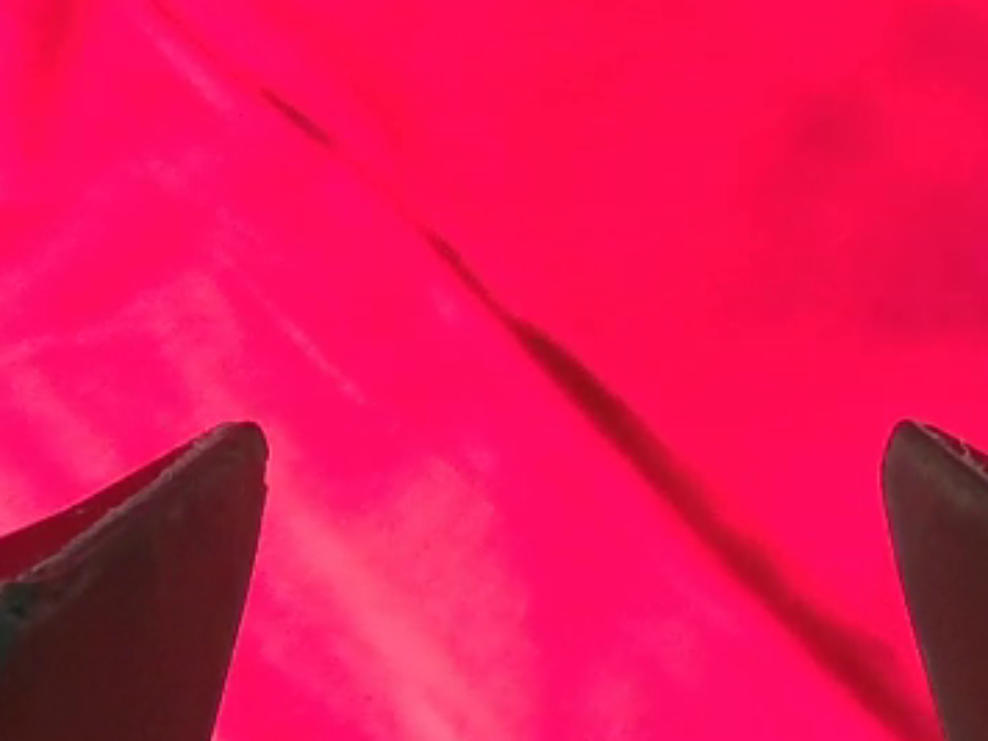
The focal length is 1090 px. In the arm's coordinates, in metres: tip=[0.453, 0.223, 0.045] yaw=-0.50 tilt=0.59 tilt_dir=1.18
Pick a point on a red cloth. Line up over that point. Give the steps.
Red cloth: at (500, 65)
Where the gripper would land: (584, 377)
Gap right in the image ≈ -0.013 m
Gap up in the image ≈ 0.050 m
Image right, in the arm's axes = (cos(yaw), sin(yaw)) = (cos(-0.50), sin(-0.50)) = (0.878, -0.479)
Image up, in the arm's axes = (-sin(yaw), cos(yaw)) = (0.479, 0.878)
Move = gap right × image right + gap up × image up = -0.013 × (0.878, -0.479) + 0.050 × (0.479, 0.878) = (0.013, 0.050) m
New position = tip + move = (0.453, 0.223) + (0.013, 0.050) = (0.466, 0.273) m
Length of the move = √(0.013² + 0.050²) = 0.052 m
Lined up before the move (within 0.02 m)? 0.052 ≥ 0.02, so no
